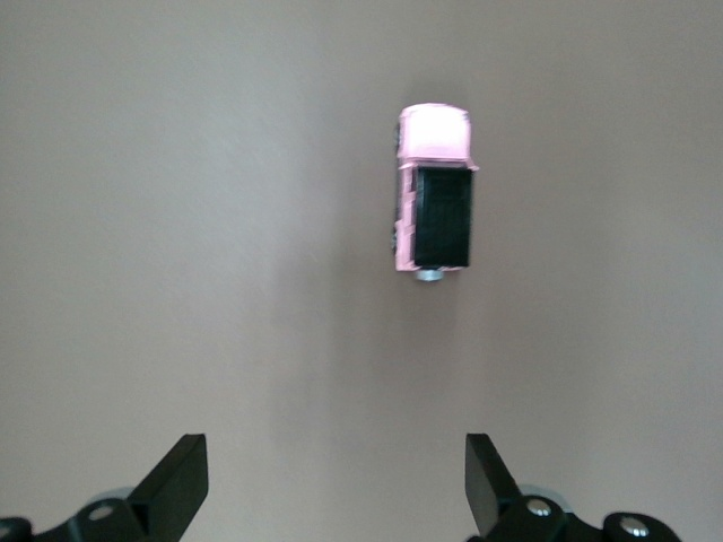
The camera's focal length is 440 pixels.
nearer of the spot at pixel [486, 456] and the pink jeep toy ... the spot at pixel [486, 456]
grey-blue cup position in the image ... grey-blue cup not found
